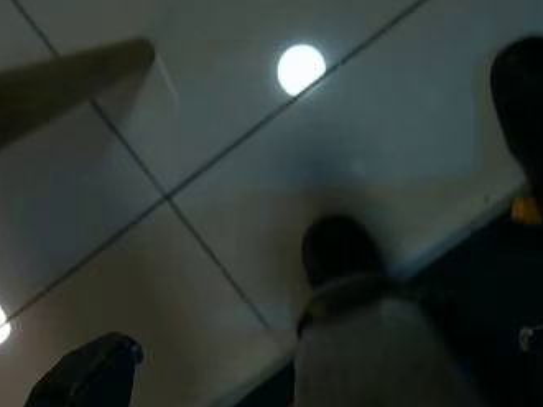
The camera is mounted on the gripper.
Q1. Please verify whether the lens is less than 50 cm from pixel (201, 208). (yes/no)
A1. No

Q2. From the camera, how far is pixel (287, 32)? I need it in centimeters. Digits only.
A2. 61.9

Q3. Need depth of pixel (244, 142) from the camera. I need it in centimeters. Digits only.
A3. 63.3

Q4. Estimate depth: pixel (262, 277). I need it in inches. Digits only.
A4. 25.5

